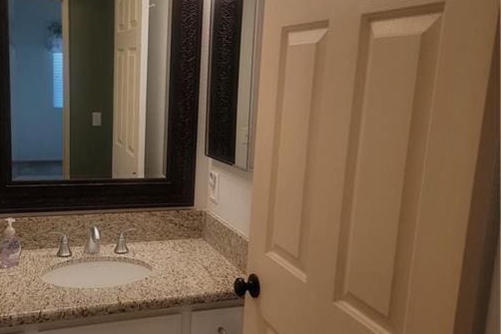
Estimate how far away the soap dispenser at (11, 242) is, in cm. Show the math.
Edge pixels: (10, 217), (10, 267)
Real size ≈ 17.4 cm
Size in pixels = 267 - 217 = 50 px
Focal length ≈ 490 px
Distance = focal length · real size / size in pixels = 490 · 17.4 / 50 = 170.5 cm
